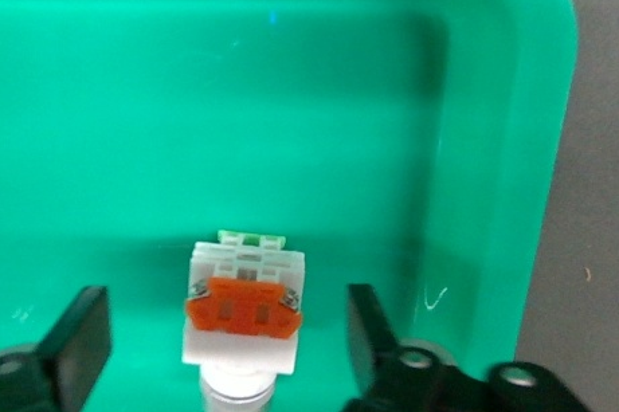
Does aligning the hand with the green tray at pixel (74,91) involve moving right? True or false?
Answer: false
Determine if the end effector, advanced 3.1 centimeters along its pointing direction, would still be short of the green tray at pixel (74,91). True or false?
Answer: false
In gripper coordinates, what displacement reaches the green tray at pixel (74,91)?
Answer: left: 5.1 centimeters / up: 7.5 centimeters / forward: 1.3 centimeters
